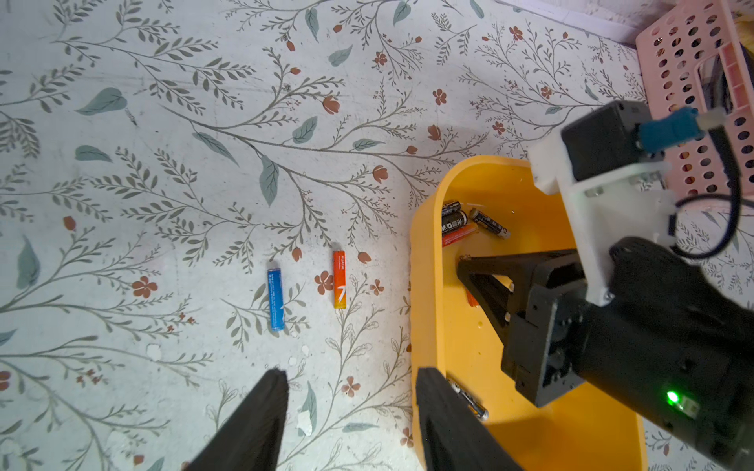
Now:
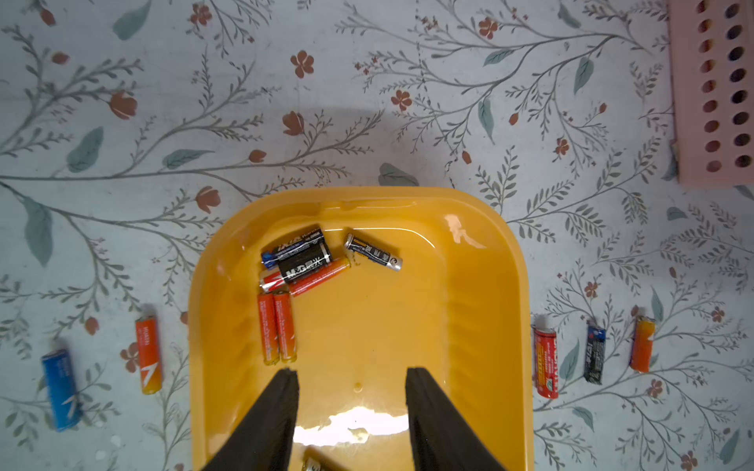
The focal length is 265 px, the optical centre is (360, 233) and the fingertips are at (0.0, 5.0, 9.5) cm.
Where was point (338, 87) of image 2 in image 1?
[460, 114]
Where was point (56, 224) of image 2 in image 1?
[280, 176]
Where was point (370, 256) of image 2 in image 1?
[488, 225]
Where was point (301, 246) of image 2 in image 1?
[448, 211]
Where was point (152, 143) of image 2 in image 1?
[347, 132]
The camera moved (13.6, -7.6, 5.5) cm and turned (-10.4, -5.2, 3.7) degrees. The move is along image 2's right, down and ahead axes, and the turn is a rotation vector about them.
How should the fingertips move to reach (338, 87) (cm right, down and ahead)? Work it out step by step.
Same point in image 1: (460, 114)
Lens distortion: small
Without the rotation = (460, 114) rotated by (10.4, 5.2, -3.7) degrees = (491, 35)
Shift in x = 491 − 338 = 153 px
Pixels from centre = 491 − 360 = 131 px
Depth = (focal length × move right − pixels from centre × move ahead) ÷ shift = (265 × 13.6 − 131 × 5.5) ÷ 153 = (3604 − 720.5) ÷ 153 = 2883.5 ÷ 153 = 18.8 cm
Right of the camera ≈ -1.6 cm
Down from the camera ≈ -9.7 cm
Offset = (right, down, depth) − fingertips = (-1.6, -9.7, 18.8) − (0.0, 5.0, 9.5) = (-1.6, -14.7, 9.3) cm
Is that point where the fingertips would close? no
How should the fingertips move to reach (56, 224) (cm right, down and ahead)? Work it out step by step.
Same point in image 1: (280, 176)
Lens distortion: small
Without the rotation = (280, 176) rotated by (10.4, 5.2, -3.7) degrees = (297, 130)
Shift in x = 297 − 56 = 241 px
Pixels from centre = 297 − 360 = -63 px
Depth = (focal length × move right − pixels from centre × move ahead) ÷ shift = (265 × 13.6 − (-63) × 5.5) ÷ 241 = (3604 − (-346.5)) ÷ 241 = 3950.5 ÷ 241 = 16.4 cm
Right of the camera = (x − centre x) × depth ÷ focal length = (56 − 360) × 16.4 ÷ 265 = -18.8 cm
Down from the camera = (y − centre y) × depth ÷ focal length = (224 − 233) × 16.4 ÷ 265 = -0.6 cm
Offset = (right, down, depth) − fingertips = (-18.8, -0.6, 16.4) − (0.0, 5.0, 9.5) = (-18.8, -5.6, 6.9) cm
Is that point where the fingertips would close? no
